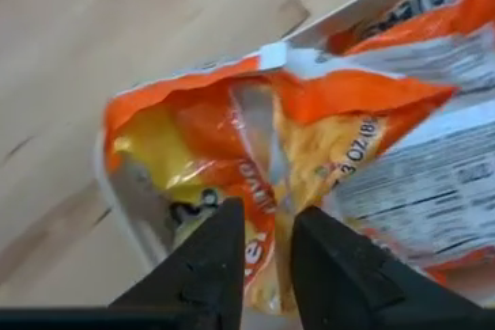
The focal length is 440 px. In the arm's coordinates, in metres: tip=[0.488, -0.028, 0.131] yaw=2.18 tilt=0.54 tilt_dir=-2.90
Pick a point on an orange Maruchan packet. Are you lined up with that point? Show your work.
Orange Maruchan packet: pixel (237, 150)
Where the gripper would land: (258, 216)
Gap right in the picture: about -0.006 m
Gap up in the picture: about 0.018 m
Picture right, in the arm's axes = (cos(yaw), sin(yaw)) = (cos(2.18), sin(2.18)) = (-0.572, 0.820)
Picture up, in the arm's axes = (-sin(yaw), cos(yaw)) = (-0.820, -0.572)
Move = gap right * picture right + gap up * picture up = -0.006 * (-0.572, 0.820) + 0.018 * (-0.820, -0.572) = (-0.011, -0.015) m
Target = tip + move = (0.488, -0.028) + (-0.011, -0.015) = (0.477, -0.043) m
Length of the move = sqrt((-0.011)^2 + (-0.015)^2) = 0.019 m
Lined up (within 0.02 m)? 0.019 < 0.02, so yes
